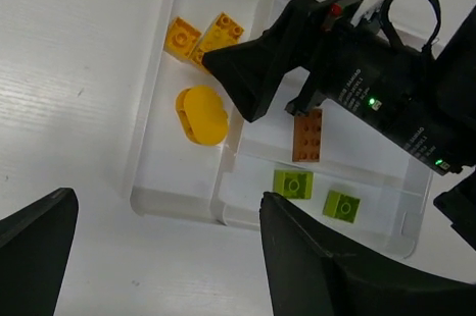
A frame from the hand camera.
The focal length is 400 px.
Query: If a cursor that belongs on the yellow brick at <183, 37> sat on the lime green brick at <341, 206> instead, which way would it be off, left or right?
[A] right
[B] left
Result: [A] right
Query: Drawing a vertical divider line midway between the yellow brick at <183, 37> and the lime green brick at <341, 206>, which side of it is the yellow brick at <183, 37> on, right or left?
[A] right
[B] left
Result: [B] left
